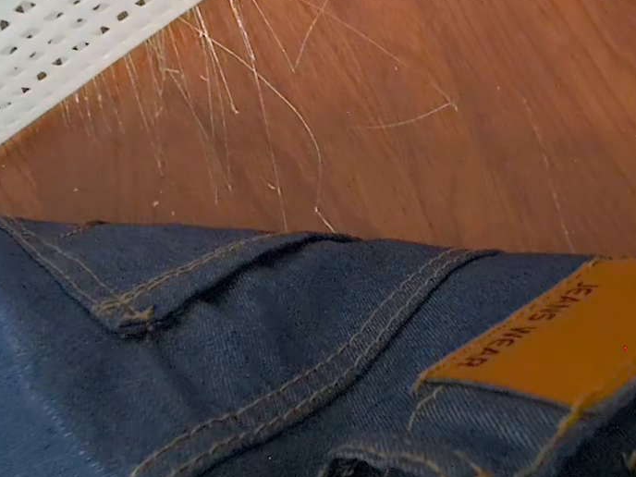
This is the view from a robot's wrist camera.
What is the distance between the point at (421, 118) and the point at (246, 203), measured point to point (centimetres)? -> 7.9
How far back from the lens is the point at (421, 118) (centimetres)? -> 23.7
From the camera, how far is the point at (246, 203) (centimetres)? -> 26.2
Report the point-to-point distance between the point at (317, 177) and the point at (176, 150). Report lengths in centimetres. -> 6.7
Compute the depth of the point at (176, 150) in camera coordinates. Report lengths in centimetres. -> 27.8
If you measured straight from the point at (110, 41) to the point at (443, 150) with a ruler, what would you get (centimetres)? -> 14.2
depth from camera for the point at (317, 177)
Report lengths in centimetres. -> 25.1
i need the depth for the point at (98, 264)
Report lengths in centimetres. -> 26.3
